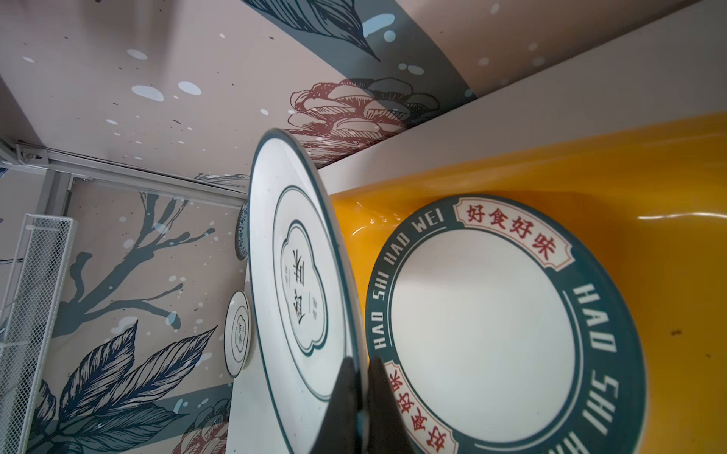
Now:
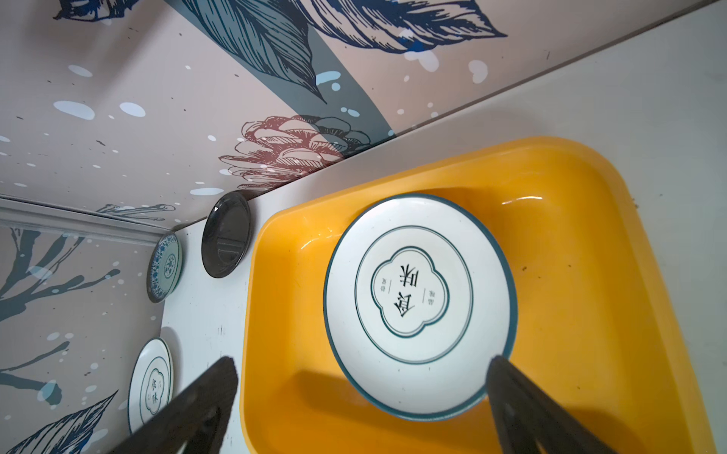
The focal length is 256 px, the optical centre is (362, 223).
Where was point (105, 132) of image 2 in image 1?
[177, 112]
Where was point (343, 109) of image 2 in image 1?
[402, 66]
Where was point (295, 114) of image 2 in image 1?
[344, 77]
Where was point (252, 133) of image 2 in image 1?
[301, 104]
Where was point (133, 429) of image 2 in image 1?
[227, 358]
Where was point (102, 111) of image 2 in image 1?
[167, 92]
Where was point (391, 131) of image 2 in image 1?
[469, 90]
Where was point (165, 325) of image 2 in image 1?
[247, 280]
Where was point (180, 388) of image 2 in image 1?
[255, 337]
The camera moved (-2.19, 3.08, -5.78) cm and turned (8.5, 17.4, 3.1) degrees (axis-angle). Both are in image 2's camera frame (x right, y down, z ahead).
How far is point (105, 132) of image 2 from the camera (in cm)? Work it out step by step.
Same point in image 1: (177, 112)
Lens distortion: small
With the camera's turn undone = (177, 112) rotated by (-8.5, -17.4, -3.1) degrees = (31, 141)
Disparity in x = 31 - 105 = -74 px
Pixels from centre = 31 - 362 = -331 px
Depth = (focal length * move right - pixels from centre * move ahead) / disparity = (256 * (-2.19) - (-331) * (-5.78)) / (-74) = (-560.64 - 1913.18) / (-74) = -2473.82 / (-74) = 33.4 cm
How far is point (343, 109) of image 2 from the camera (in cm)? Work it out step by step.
Same point in image 1: (402, 66)
Lens distortion: small, but non-square pixels can throw off triangulation
Depth ≈ 31.4 cm
